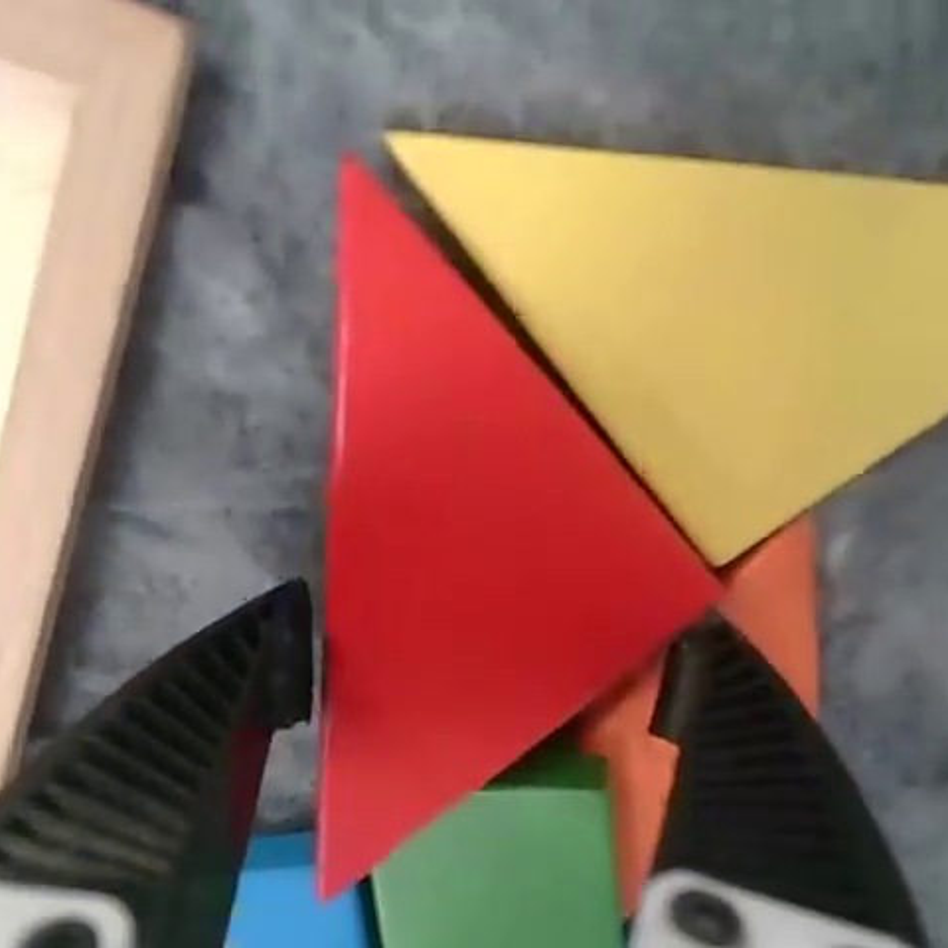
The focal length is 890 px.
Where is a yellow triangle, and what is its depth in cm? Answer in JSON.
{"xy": [763, 326], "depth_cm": 10.5}
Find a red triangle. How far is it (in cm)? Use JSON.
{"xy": [508, 573], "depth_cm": 10.9}
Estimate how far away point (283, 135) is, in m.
0.11
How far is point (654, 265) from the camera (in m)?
0.10
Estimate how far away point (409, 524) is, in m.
0.11
